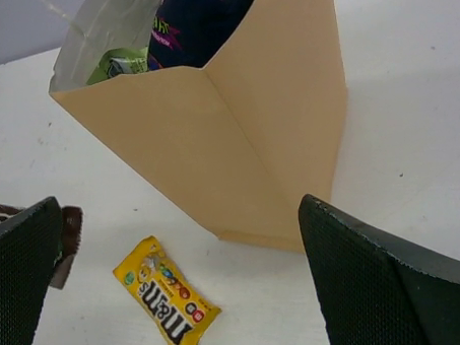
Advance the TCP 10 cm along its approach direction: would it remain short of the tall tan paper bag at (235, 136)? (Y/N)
N.
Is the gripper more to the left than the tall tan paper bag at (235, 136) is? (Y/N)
Y.
